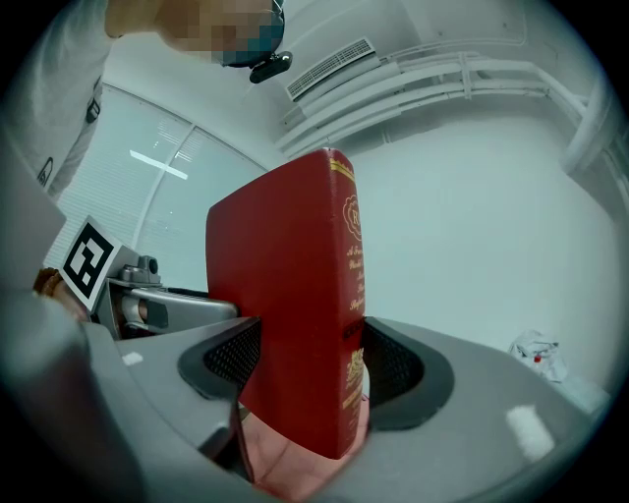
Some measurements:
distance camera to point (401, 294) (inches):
34
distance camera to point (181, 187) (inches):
31
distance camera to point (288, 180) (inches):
3
